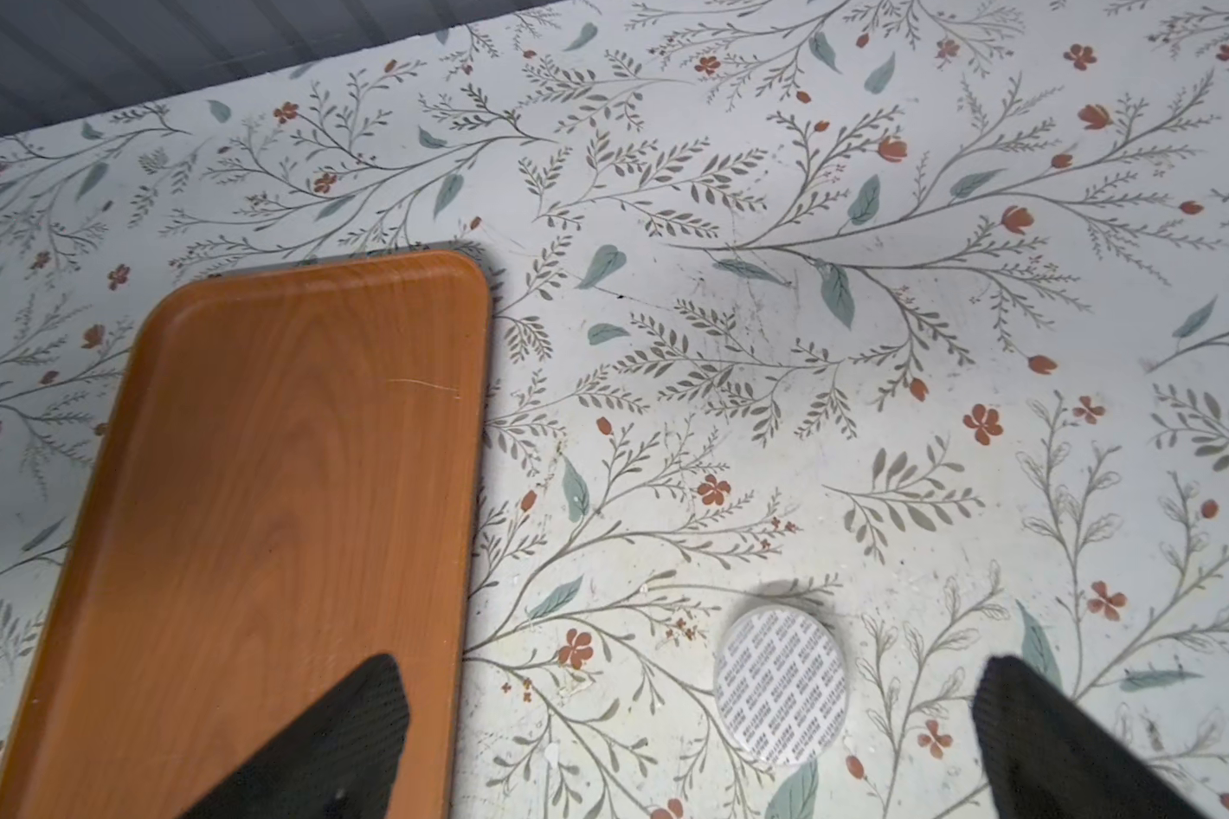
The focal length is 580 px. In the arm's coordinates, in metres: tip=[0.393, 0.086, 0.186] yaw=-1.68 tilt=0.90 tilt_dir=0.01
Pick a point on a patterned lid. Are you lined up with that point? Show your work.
Patterned lid: at (780, 674)
Spot straight below the gripper: (756, 664)
Error right in the image ~ 0.009 m
Error up in the image ~ -0.003 m
Image right, in the arm's axes = (cos(yaw), sin(yaw)) = (cos(-1.68), sin(-1.68)) = (-0.109, -0.994)
Image up, in the arm's axes = (-sin(yaw), cos(yaw)) = (0.994, -0.109)
Move = error right * image right + error up * image up = 0.009 * (-0.109, -0.994) + (-0.003) * (0.994, -0.109) = (-0.004, -0.009) m
Target = tip + move = (0.393, 0.086) + (-0.004, -0.009) = (0.389, 0.077) m
Distance to move = sqrt((-0.004)**2 + (-0.009)**2) = 0.010 m
Lined up (within 0.02 m)? 0.010 < 0.02, so yes
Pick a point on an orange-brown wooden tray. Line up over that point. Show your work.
Orange-brown wooden tray: at (272, 551)
Spot straight below the gripper: (756, 664)
Error right in the image ~ -0.241 m
Error up in the image ~ 0.044 m
Image right, in the arm's axes = (cos(yaw), sin(yaw)) = (cos(-1.68), sin(-1.68)) = (-0.109, -0.994)
Image up, in the arm's axes = (-sin(yaw), cos(yaw)) = (0.994, -0.109)
Move = error right * image right + error up * image up = -0.241 * (-0.109, -0.994) + 0.044 * (0.994, -0.109) = (0.070, 0.235) m
Target = tip + move = (0.393, 0.086) + (0.070, 0.235) = (0.463, 0.321) m
Distance to move = sqrt(0.070**2 + 0.235**2) = 0.245 m
Already lined up (within 0.02 m)? 0.245 >= 0.02, so no
